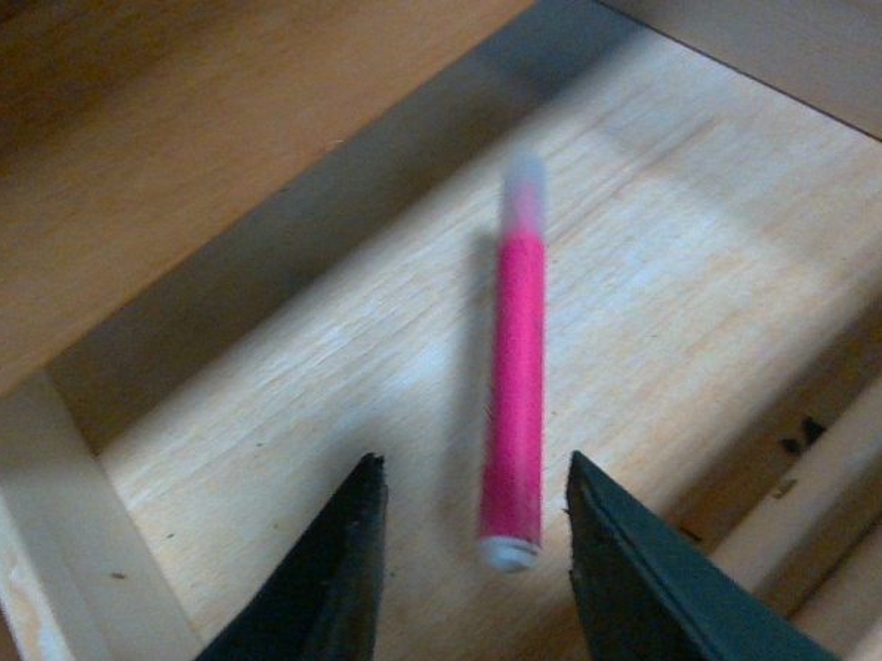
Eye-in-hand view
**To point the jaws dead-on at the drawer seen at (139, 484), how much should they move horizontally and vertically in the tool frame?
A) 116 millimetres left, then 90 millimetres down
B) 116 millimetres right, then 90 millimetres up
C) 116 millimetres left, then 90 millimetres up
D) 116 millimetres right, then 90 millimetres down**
A

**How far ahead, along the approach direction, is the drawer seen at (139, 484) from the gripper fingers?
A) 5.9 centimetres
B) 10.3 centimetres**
B

